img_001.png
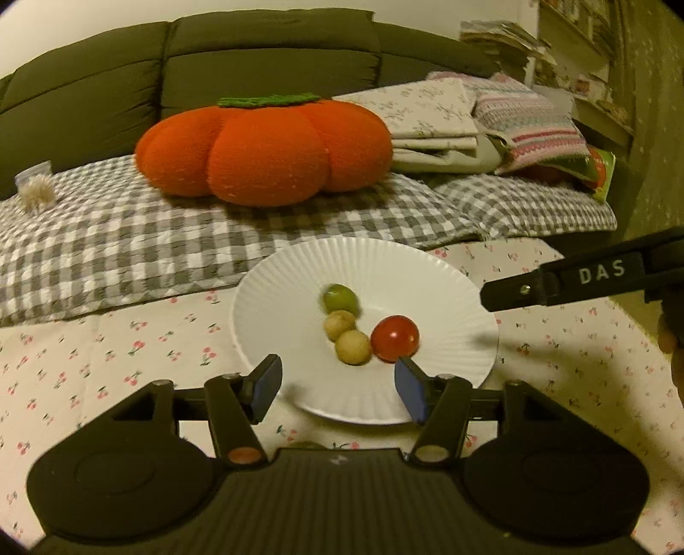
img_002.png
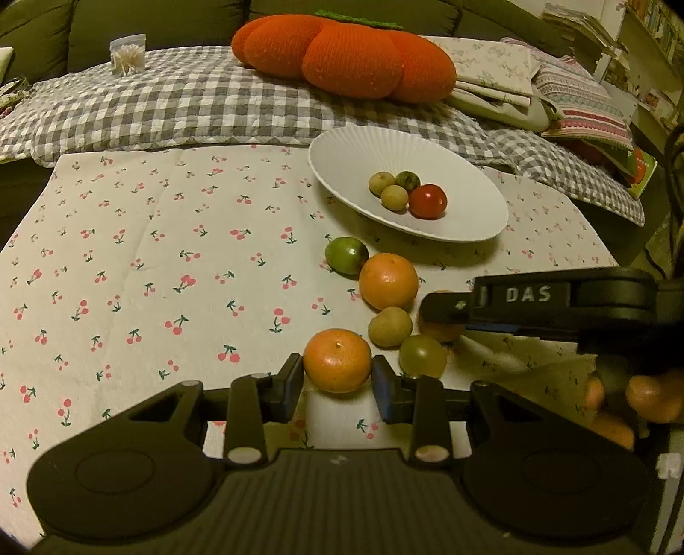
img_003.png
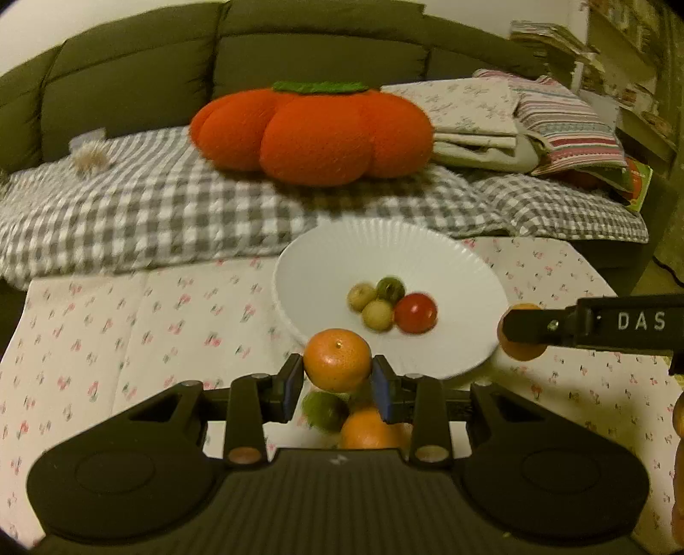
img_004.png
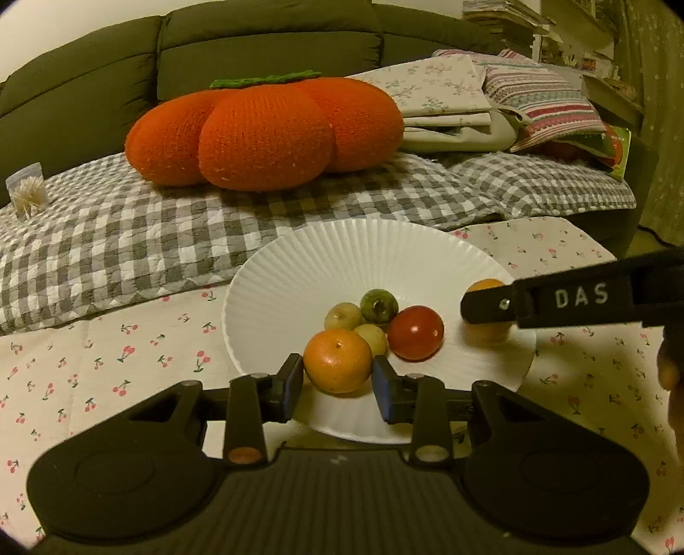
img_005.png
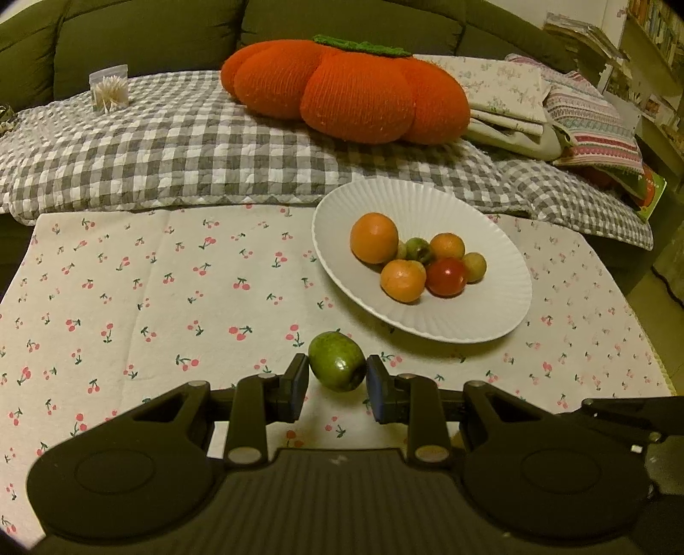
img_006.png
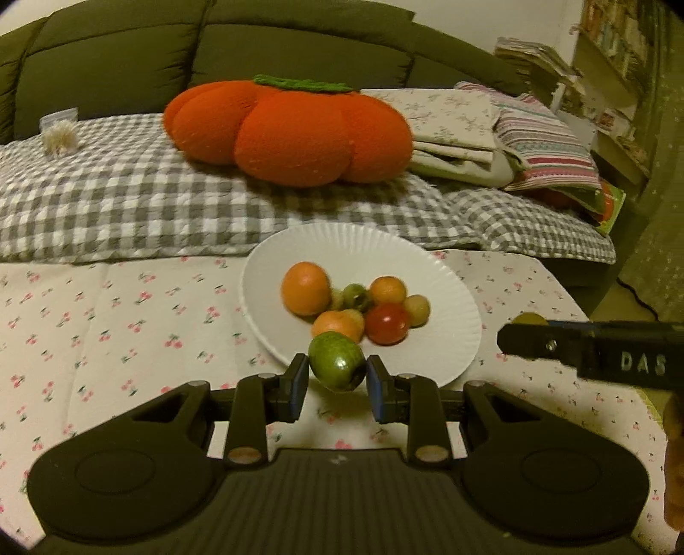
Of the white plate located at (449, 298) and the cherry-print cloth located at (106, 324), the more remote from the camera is the white plate.
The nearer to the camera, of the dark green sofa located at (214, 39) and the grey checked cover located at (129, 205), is the grey checked cover.
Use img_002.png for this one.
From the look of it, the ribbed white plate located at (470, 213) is 30.0cm from the camera.
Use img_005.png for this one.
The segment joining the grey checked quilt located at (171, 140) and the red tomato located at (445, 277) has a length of 32.1cm.
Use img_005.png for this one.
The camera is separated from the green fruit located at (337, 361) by 14.2cm.
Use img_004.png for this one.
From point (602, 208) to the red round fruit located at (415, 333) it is 56.3cm.
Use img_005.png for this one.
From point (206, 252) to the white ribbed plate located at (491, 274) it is 27.2cm.
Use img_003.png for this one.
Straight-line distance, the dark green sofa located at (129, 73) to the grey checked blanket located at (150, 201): 60.5cm.
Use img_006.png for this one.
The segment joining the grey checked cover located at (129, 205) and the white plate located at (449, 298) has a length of 34.4cm.
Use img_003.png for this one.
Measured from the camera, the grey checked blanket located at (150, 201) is 32.3cm away.
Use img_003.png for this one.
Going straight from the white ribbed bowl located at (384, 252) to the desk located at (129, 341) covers 27.3cm.
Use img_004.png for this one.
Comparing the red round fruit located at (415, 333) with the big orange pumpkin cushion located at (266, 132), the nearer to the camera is the red round fruit.
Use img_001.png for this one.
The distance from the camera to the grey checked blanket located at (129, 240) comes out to 27.9cm.
